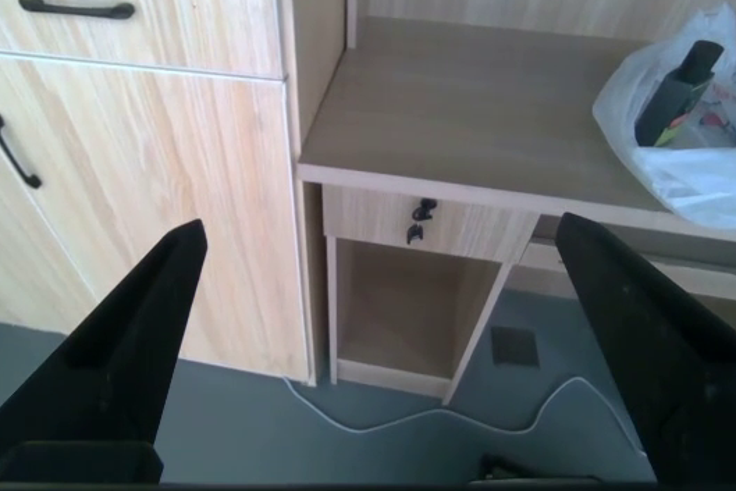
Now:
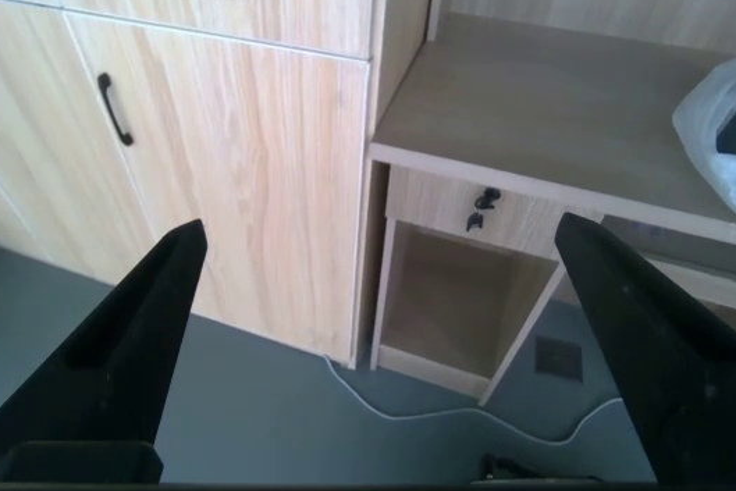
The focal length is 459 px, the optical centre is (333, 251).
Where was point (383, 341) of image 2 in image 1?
[340, 355]
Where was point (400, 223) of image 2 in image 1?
[340, 240]
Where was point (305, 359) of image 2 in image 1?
[263, 383]
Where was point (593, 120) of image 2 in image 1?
[519, 118]
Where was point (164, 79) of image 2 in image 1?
[65, 115]
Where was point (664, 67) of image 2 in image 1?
[580, 58]
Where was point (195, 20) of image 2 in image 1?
[88, 49]
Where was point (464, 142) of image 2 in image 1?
[394, 154]
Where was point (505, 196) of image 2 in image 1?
[442, 206]
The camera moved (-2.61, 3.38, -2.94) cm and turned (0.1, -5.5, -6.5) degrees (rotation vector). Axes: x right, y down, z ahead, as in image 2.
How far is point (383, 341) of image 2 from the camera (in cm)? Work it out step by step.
Match in image 1: (340, 355)
Lens distortion: small
With the camera's turn undone = (340, 355) rotated by (-0.1, 5.5, 6.5) degrees = (372, 359)
Parallax in y = 359 − 341 = 18 px
Pixels from centre = 359 − 251 = 108 px
Depth = (focal length × move down − pixels from centre × move ahead) ÷ parallax = (459 × 3.38 − 108 × (-2.94)) ÷ 18 = (1551.42 − (-317.52)) ÷ 18 = 1868.94 ÷ 18 = 103.8 cm
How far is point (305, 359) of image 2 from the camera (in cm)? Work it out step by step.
Match in image 1: (263, 383)
Lens distortion: small
With the camera's turn undone = (263, 383) rotated by (-0.1, 5.5, 6.5) degrees = (293, 376)
Parallax in y = 376 − 359 = 17 px
Pixels from centre = 376 − 251 = 125 px
Depth = (focal length × move down − pixels from centre × move ahead) ÷ parallax = (459 × 3.38 − 125 × (-2.94)) ÷ 17 = (1551.42 − (-367.5)) ÷ 17 = 1918.92 ÷ 17 = 112.9 cm
